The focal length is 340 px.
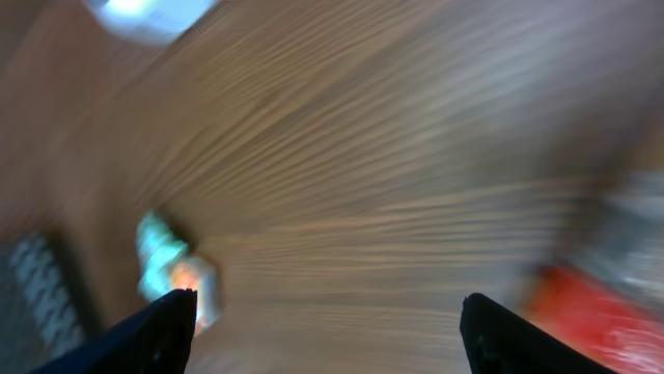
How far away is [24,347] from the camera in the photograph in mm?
522

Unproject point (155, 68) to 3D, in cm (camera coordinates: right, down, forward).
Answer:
(-19.7, -13.2, 37.8)

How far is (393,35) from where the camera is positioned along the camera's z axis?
23.4 centimetres

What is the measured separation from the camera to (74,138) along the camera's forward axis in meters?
0.520

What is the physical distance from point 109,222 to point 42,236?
18.0 centimetres

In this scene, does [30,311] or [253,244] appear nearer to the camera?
[253,244]

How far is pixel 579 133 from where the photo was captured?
191mm

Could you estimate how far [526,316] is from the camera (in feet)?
0.745

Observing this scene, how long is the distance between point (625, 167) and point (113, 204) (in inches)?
22.95

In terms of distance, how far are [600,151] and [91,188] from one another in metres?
0.628

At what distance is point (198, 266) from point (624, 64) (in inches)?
16.59

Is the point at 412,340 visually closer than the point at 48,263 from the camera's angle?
Yes

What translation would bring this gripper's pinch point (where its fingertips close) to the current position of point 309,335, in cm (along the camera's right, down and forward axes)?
(-2.0, 11.9, 25.0)

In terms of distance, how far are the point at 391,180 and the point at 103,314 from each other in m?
0.642

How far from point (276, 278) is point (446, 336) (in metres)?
0.173

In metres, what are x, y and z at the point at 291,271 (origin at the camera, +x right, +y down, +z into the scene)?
(-0.038, 0.087, 0.338)

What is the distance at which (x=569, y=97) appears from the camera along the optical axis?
19.0 centimetres

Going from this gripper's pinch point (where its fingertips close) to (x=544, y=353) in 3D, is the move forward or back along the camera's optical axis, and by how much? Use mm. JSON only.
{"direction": "back", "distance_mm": 34}

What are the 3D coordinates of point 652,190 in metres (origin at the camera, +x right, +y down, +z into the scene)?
(0.175, 0.003, 0.181)

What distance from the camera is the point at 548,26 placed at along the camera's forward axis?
0.616 ft

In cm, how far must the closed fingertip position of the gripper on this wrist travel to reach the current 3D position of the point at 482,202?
17.1

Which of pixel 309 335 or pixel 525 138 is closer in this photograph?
pixel 525 138

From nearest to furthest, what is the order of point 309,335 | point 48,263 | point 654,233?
point 654,233, point 309,335, point 48,263

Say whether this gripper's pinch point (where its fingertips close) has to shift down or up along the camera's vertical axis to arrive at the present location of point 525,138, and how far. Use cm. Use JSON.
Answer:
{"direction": "up", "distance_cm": 6.4}

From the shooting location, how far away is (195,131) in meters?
0.366

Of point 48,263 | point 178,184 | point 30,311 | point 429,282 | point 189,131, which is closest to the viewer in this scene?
point 429,282

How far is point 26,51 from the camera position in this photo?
539 mm
